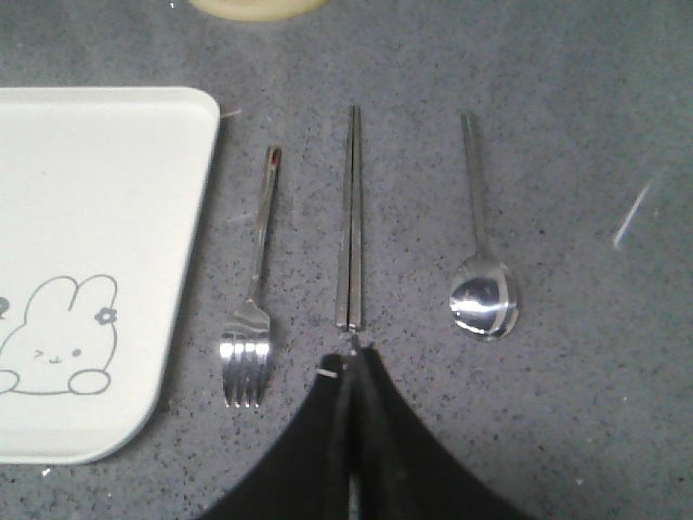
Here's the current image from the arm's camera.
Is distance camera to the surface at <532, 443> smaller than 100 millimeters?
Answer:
No.
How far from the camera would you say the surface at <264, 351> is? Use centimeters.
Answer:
Roughly 27.2 centimeters.
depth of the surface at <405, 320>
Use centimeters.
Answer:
Roughly 28.7 centimeters.
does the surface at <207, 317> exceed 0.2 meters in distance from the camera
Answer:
Yes.
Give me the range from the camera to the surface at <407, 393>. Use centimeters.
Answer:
Roughly 26.3 centimeters.
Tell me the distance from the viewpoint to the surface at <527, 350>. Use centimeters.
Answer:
Roughly 27.6 centimeters.
